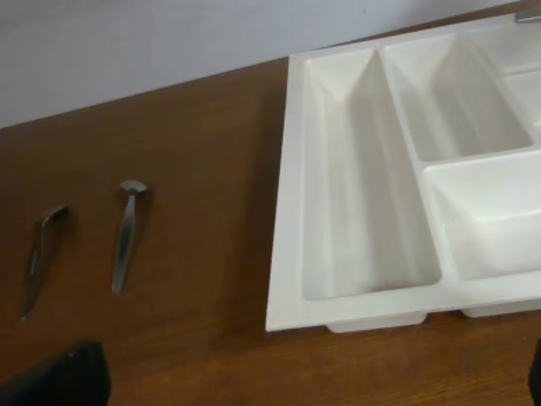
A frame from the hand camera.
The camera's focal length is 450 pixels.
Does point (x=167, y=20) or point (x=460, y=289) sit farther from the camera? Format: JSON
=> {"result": "point (x=167, y=20)"}
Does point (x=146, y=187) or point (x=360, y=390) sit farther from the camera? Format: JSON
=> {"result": "point (x=146, y=187)"}
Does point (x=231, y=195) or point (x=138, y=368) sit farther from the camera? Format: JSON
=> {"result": "point (x=231, y=195)"}
